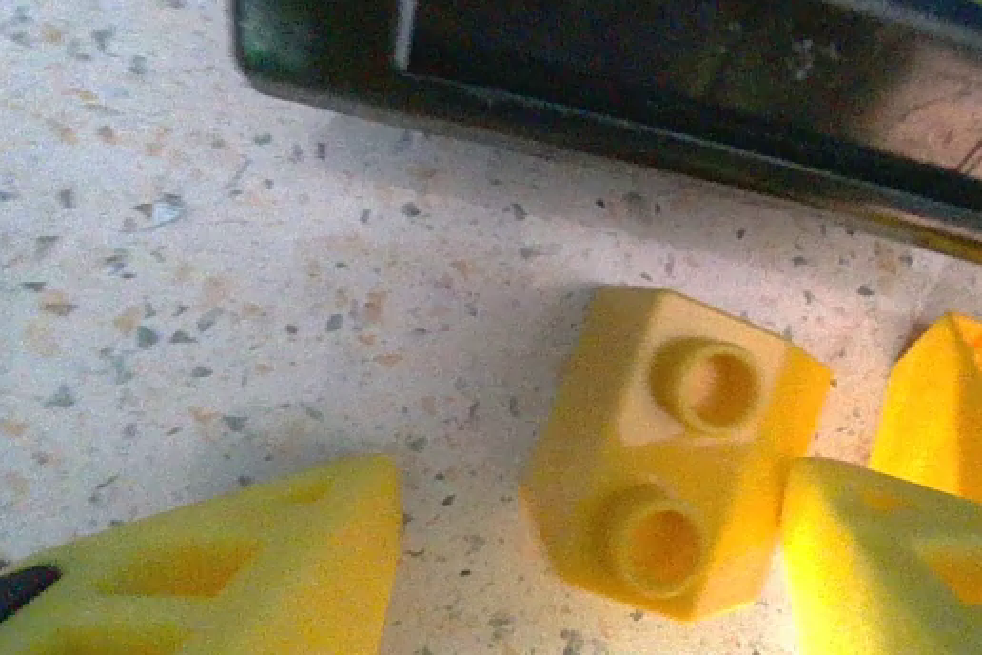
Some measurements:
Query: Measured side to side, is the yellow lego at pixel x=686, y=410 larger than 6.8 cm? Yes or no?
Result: No.
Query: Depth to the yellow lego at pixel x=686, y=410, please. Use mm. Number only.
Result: 76
